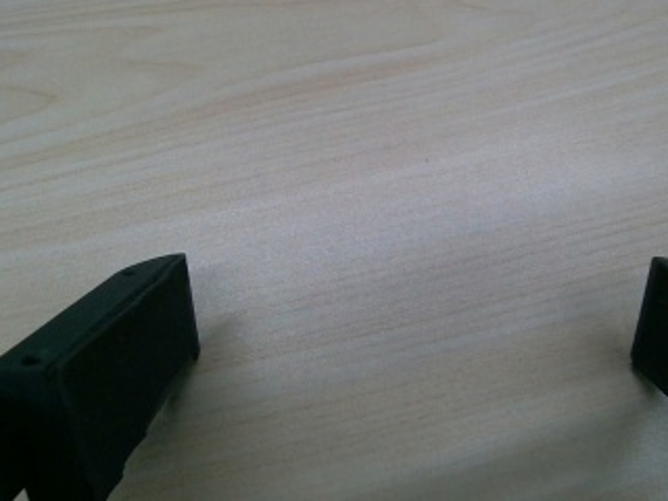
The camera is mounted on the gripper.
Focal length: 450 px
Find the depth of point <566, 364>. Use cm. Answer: 9.4
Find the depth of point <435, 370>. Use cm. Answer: 9.6
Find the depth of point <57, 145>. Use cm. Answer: 13.1
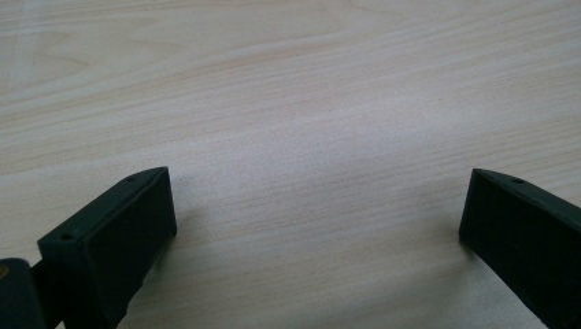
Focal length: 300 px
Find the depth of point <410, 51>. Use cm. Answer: 13.4
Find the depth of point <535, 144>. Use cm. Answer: 11.2
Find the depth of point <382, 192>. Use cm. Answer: 10.4
